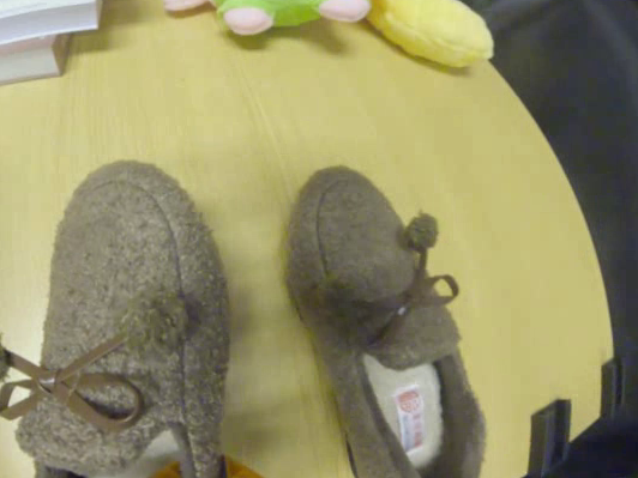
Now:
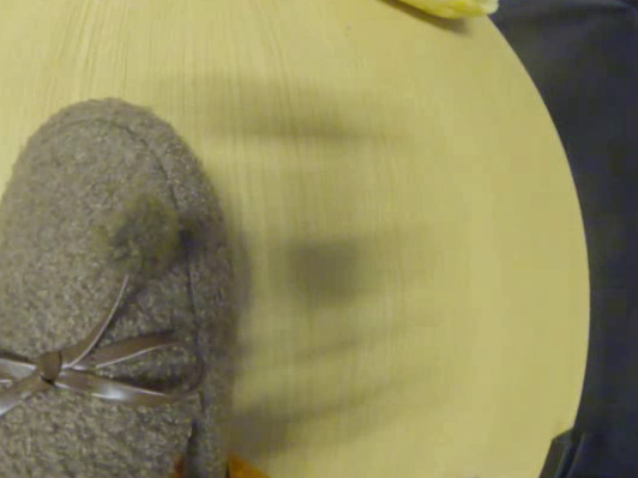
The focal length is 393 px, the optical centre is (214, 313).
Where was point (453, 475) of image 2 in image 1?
[550, 394]
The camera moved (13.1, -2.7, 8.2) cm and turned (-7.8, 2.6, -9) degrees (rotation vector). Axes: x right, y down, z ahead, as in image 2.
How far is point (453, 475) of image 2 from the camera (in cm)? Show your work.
Match in image 1: (550, 394)
Lens distortion: too large to triangulate
Estimated depth ~ 21.0 cm
